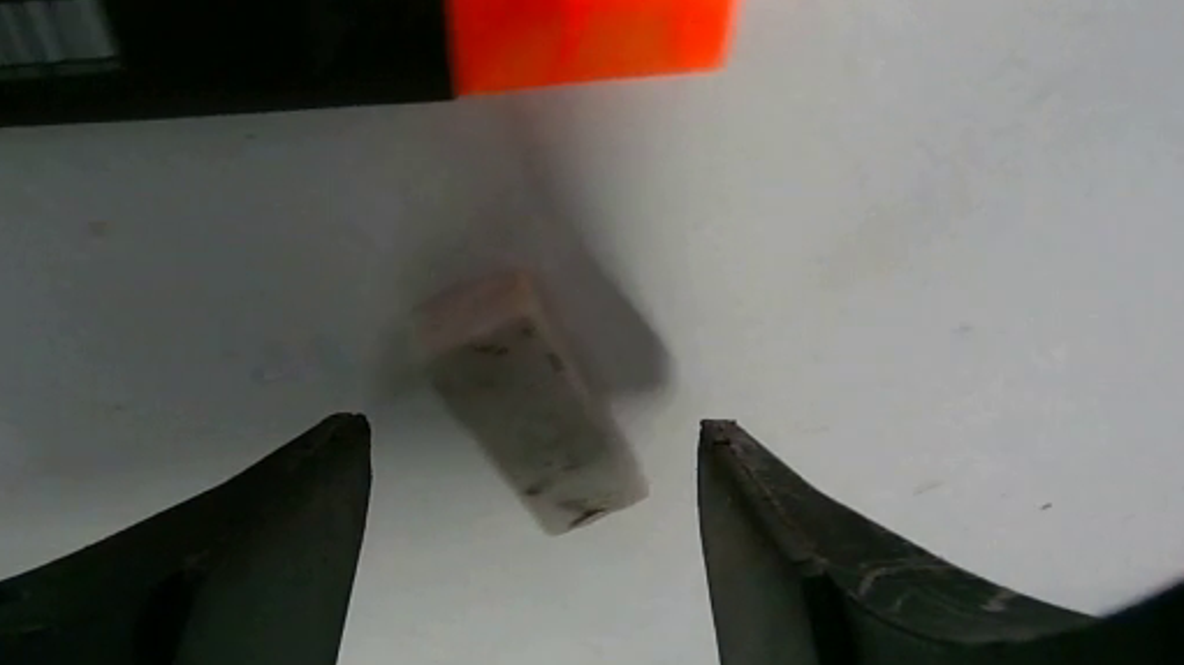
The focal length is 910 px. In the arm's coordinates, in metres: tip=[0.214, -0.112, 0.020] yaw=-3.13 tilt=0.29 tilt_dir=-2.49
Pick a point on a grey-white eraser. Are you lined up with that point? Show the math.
Grey-white eraser: pixel (499, 360)
Going straight down, the gripper lands at: (528, 433)
Gap right in the picture ≈ -0.004 m
Gap up in the picture ≈ 0.017 m
Picture right, in the arm's axes = (cos(yaw), sin(yaw)) = (cos(-3.13), sin(-3.13)) = (-1.000, -0.012)
Picture up, in the arm's axes = (-sin(yaw), cos(yaw)) = (0.012, -1.000)
Move = gap right × picture right + gap up × picture up = -0.004 × (-1.000, -0.012) + 0.017 × (0.012, -1.000) = (0.004, -0.017) m
Goal = tip + move = (0.214, -0.112) + (0.004, -0.017) = (0.218, -0.129) m
Distance to move = √(0.004² + (-0.017)²) = 0.017 m
Lined up (within 0.02 m)? 0.017 < 0.02, so yes
